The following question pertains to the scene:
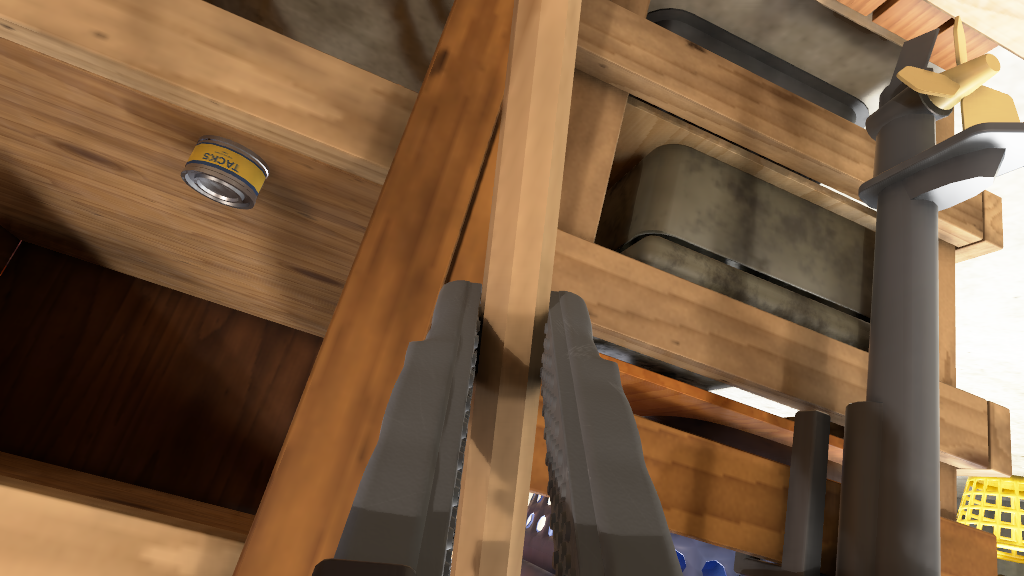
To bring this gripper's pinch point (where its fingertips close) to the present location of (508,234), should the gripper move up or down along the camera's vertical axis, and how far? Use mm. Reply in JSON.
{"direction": "up", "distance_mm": 20}

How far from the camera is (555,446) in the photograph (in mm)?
109

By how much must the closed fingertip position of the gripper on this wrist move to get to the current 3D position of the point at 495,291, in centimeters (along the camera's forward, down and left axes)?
(-2.1, -0.6, 0.4)

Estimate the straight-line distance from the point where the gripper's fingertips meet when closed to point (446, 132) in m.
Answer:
0.381

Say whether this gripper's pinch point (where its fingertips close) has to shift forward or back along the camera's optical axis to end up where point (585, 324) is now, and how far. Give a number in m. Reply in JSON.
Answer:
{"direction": "back", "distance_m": 0.021}

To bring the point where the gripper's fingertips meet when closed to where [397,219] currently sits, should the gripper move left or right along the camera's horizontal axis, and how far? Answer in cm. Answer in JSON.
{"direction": "left", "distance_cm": 9.3}

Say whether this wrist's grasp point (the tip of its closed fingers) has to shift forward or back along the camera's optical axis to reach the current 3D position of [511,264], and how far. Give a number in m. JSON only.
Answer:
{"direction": "back", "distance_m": 0.023}

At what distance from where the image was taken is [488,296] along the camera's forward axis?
14.8cm

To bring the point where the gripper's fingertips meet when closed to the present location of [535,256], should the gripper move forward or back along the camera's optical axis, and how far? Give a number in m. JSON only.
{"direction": "back", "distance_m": 0.022}

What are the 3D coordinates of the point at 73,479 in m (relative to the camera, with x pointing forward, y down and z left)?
(1.020, 0.331, 0.757)

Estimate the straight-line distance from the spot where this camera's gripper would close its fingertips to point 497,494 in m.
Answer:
0.050

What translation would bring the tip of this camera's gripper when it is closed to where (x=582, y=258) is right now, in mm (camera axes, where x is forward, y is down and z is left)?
(462, -39, -75)

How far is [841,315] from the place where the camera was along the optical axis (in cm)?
86.6

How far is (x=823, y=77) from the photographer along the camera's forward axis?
3.340ft

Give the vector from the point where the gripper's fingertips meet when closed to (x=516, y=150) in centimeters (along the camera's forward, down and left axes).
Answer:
(-2.0, -4.1, -0.1)

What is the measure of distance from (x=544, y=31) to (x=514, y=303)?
2.70 inches

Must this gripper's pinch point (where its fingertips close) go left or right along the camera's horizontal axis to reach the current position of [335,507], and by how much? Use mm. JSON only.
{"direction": "left", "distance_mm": 123}

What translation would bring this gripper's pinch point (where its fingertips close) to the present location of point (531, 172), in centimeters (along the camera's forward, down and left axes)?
(-2.1, -3.6, -0.5)
